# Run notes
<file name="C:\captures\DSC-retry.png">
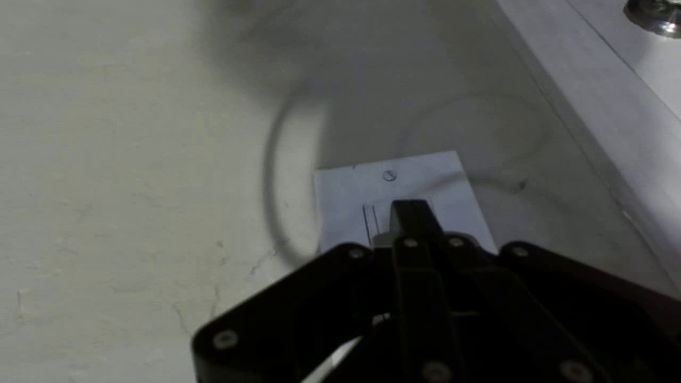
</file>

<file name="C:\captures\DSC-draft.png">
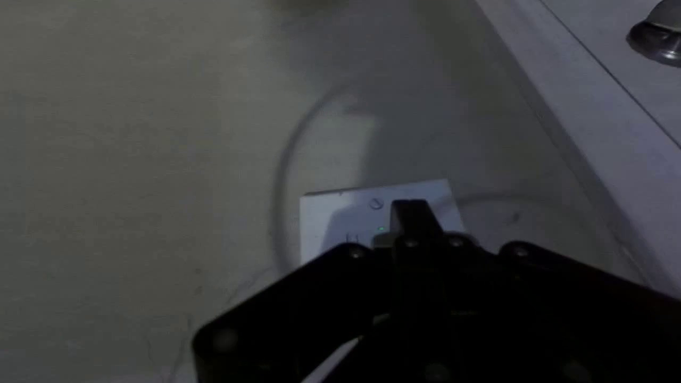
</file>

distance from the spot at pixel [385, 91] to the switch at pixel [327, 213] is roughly 0.113 m
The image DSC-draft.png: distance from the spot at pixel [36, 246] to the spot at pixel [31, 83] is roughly 0.189 m
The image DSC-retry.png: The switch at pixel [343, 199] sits 0.200 m from the camera.
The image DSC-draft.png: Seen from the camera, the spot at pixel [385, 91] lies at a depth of 0.270 m.
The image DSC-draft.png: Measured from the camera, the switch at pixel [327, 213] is 0.199 m away.
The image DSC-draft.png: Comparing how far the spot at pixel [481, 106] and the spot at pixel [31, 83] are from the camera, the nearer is the spot at pixel [481, 106].
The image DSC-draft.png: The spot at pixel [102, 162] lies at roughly 0.245 m from the camera.
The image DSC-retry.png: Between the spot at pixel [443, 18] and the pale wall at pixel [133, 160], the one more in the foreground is the pale wall at pixel [133, 160].
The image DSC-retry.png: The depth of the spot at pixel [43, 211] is 0.215 m.
